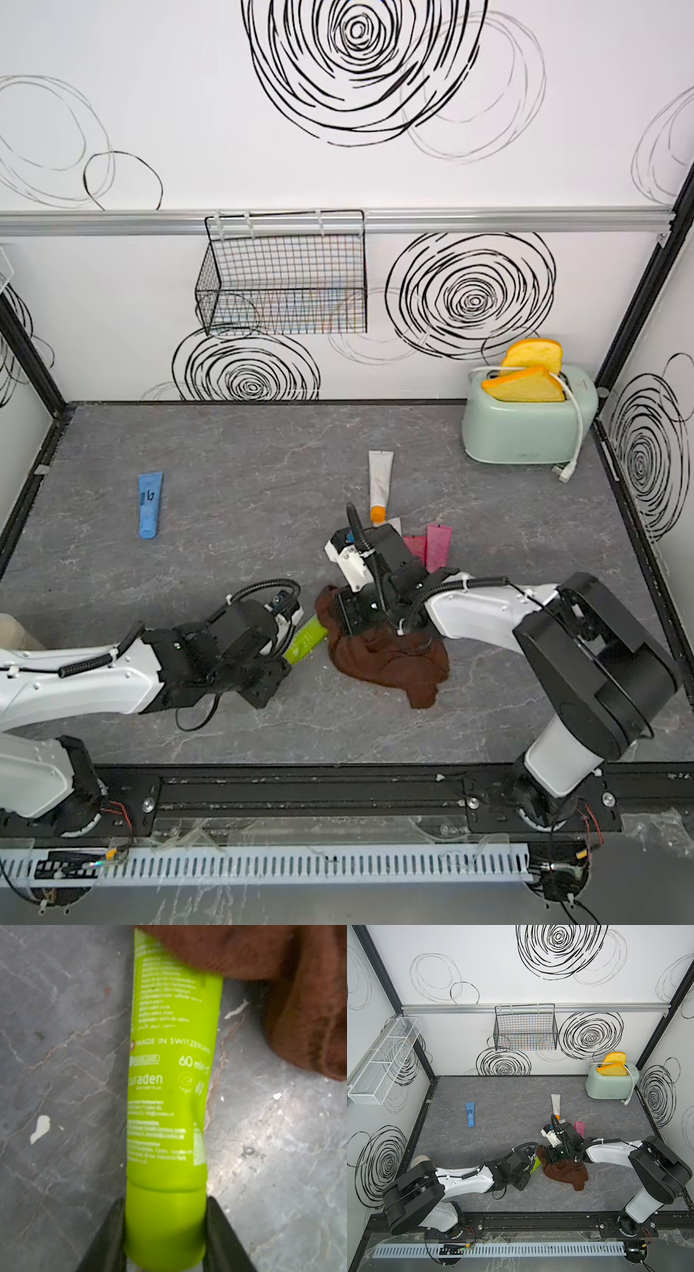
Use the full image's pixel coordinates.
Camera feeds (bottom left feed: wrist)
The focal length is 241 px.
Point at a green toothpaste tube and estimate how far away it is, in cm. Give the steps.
Position in the image: (168, 1085)
Edge pixels: (127, 1100), (206, 1103)
Size in the image = √((206 − 127)² + (1103 − 1100)²) = 79 px
Real size ≈ 2.8 cm
Distance = focal length × real size ÷ size in the image = 241 × 2.8 ÷ 79 = 8.5 cm
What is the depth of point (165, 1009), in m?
0.084
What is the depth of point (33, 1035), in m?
0.102
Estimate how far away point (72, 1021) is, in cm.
10.4
